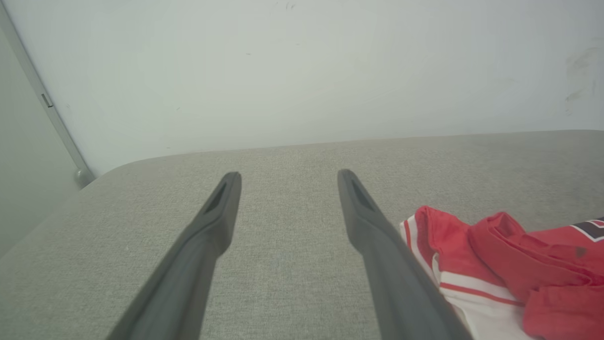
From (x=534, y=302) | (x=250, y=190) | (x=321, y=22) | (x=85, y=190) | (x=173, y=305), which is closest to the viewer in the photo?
(x=173, y=305)

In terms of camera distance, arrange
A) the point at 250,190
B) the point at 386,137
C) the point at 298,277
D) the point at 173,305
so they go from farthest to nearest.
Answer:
the point at 386,137 > the point at 250,190 > the point at 298,277 > the point at 173,305

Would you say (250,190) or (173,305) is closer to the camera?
(173,305)

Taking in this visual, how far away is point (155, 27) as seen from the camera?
0.539 m

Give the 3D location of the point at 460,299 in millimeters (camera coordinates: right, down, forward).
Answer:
(119, 98, 183)

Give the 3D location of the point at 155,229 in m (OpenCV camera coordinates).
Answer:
(-0.180, 0.073, 0.298)

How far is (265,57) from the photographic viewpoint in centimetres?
57.3

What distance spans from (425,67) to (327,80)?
24.3cm

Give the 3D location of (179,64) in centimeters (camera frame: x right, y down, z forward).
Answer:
(-30.0, -26.1, 58.2)

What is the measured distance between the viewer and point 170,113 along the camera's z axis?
2.127ft

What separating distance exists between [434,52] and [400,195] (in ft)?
1.472

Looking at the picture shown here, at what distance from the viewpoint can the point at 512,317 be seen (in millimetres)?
176

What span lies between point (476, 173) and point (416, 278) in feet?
1.179

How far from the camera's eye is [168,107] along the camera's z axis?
2.102ft

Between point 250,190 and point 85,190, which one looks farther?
point 85,190

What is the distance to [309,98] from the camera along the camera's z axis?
0.625 meters

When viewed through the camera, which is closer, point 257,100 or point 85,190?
point 85,190

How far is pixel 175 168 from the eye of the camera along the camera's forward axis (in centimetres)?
44.1

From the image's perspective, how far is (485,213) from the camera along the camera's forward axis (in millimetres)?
276

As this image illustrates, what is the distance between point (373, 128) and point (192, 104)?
0.490 metres

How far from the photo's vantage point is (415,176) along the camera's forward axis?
1.144ft

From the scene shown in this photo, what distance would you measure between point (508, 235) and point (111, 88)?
0.828 m

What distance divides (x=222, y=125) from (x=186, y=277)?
25.57 inches
